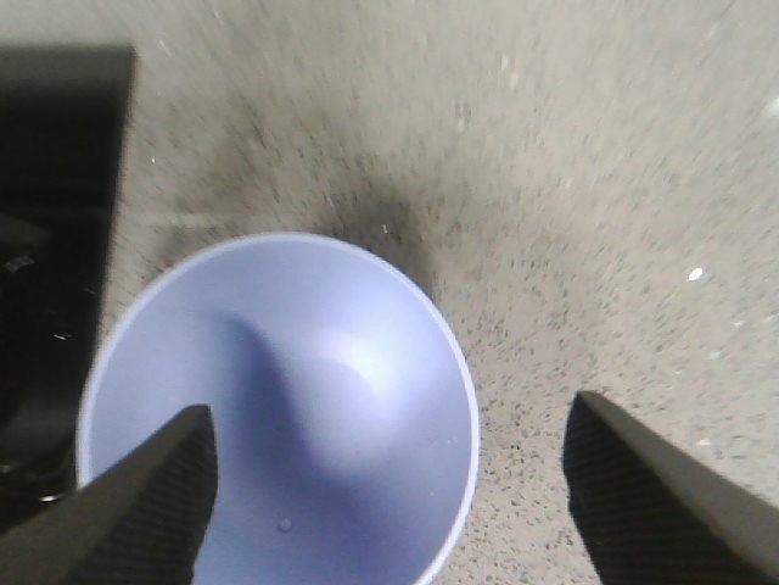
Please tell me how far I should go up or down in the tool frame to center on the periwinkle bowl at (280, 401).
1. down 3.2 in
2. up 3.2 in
1.
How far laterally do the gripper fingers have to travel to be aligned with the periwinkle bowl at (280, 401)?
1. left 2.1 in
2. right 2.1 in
1.
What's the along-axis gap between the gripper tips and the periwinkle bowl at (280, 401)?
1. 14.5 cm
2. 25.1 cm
1.
